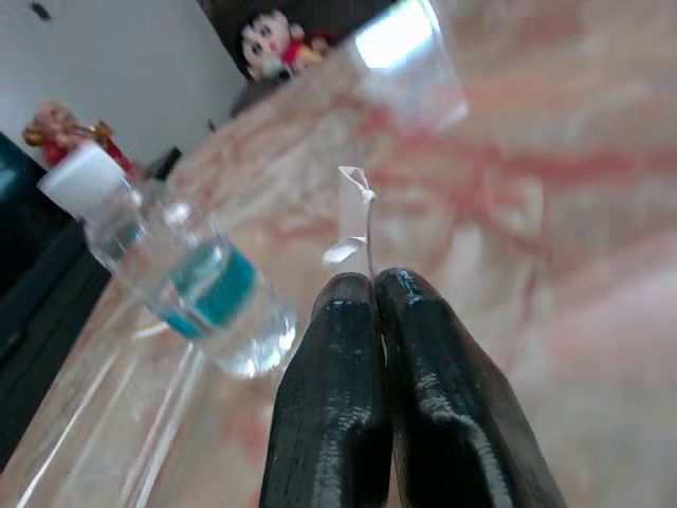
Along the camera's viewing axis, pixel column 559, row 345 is 16.4 cm out.
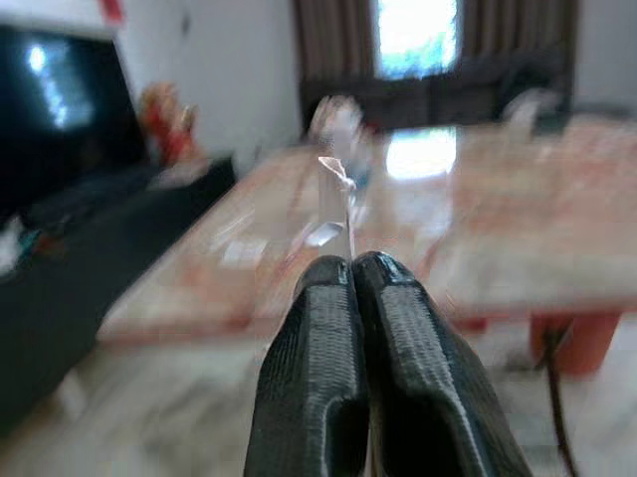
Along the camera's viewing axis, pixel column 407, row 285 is 7.3 cm out.
